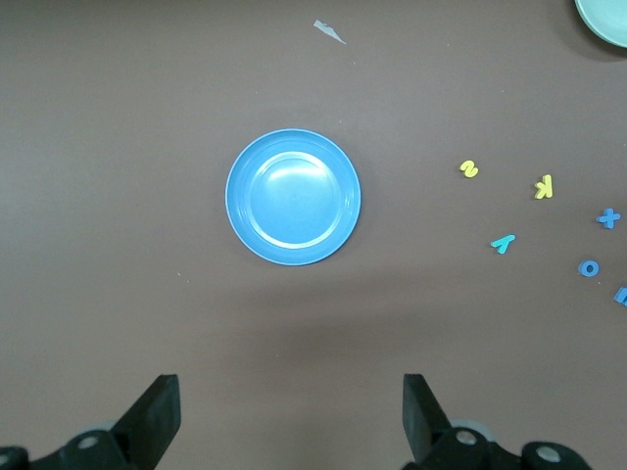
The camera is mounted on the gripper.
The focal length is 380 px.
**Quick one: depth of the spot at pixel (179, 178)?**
About 0.581 m.

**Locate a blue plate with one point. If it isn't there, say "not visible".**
(294, 196)

